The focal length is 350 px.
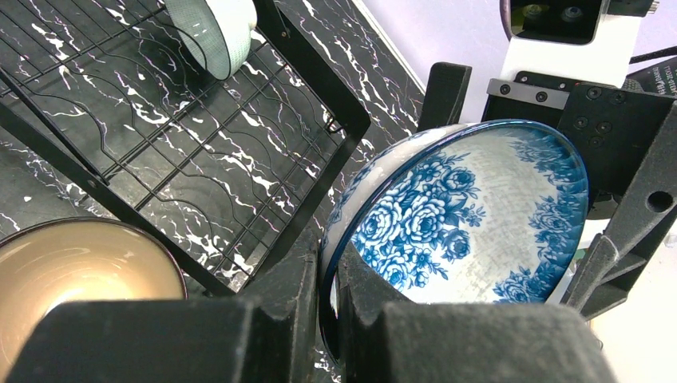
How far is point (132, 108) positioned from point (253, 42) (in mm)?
189

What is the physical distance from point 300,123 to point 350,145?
87 millimetres

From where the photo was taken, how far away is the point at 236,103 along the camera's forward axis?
41.4cm

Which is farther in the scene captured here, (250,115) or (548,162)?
(250,115)

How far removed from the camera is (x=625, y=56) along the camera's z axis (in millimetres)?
172

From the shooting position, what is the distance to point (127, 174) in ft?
1.05

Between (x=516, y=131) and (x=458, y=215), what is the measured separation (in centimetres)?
4.7

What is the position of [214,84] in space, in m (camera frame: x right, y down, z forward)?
(-0.131, -0.122, 0.382)

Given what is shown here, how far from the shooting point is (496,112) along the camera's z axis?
0.21 metres

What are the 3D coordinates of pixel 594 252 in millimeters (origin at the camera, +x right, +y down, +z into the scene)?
(114, 25, 148)

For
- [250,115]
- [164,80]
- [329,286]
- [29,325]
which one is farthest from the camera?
[250,115]

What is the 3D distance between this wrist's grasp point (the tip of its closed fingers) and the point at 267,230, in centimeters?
25.8

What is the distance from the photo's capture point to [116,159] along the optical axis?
29.5cm

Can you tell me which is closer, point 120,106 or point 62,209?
point 62,209

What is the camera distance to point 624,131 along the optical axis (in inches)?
6.53

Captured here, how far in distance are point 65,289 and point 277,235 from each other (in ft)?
0.67

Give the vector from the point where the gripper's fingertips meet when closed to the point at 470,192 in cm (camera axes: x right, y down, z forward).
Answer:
(6.6, -1.9, 0.8)

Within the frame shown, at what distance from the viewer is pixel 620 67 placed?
0.17m

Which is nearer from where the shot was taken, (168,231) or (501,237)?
(501,237)

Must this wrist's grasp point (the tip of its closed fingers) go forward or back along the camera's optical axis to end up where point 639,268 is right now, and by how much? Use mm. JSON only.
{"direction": "forward", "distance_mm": 26}

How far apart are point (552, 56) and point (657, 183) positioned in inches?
3.39

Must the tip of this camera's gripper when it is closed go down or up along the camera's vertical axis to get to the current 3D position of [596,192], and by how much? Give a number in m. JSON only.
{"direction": "up", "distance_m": 0.019}

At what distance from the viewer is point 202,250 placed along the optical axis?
34.5cm

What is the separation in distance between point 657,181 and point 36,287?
1.161ft

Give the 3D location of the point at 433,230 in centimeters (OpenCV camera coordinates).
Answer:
(4.7, 1.7, 16.0)

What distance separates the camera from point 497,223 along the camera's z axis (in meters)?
0.17

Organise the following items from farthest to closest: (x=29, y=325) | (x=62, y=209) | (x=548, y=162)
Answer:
(x=62, y=209)
(x=29, y=325)
(x=548, y=162)
